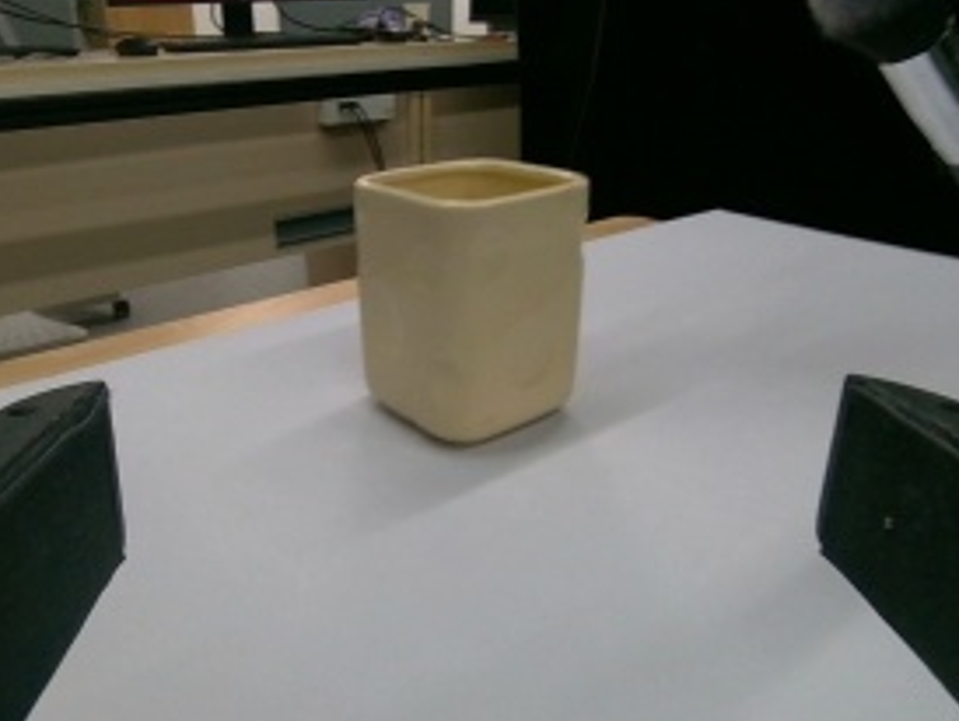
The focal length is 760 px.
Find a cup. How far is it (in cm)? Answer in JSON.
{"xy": [467, 222], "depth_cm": 28.9}
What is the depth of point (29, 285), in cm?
139.4
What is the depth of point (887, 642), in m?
0.23
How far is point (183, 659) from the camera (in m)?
0.23
